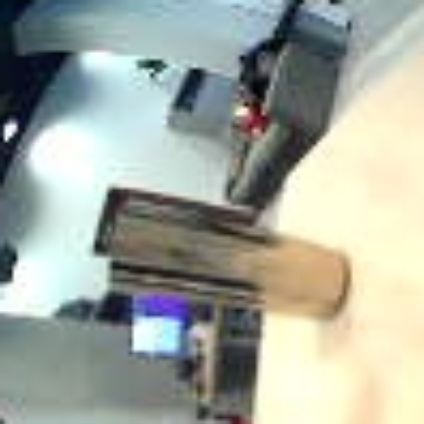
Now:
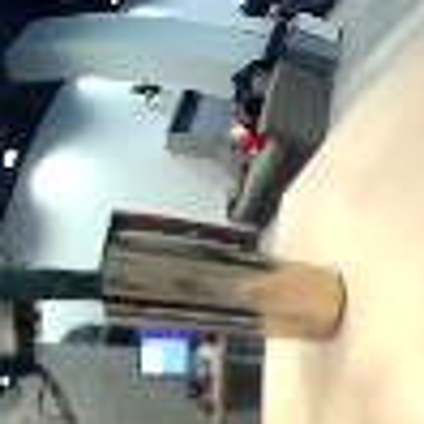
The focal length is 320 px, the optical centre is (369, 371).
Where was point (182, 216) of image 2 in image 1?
[180, 195]
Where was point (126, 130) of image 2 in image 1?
[128, 106]
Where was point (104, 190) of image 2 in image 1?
[103, 166]
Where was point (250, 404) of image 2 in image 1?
[242, 385]
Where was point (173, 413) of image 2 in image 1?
[163, 392]
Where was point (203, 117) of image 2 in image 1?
[207, 96]
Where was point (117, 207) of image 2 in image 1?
[115, 184]
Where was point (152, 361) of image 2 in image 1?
[143, 340]
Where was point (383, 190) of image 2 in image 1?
[391, 174]
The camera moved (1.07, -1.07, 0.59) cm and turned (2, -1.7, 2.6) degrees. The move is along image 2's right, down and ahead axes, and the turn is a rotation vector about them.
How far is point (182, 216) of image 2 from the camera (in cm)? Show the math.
Match in image 1: (180, 195)
Lens distortion: too large to triangulate
Depth by eye ≈ 336.4 cm
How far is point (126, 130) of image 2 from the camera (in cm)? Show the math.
Match in image 1: (128, 106)
Lens distortion: too large to triangulate
Depth by eye ≈ 271.9 cm
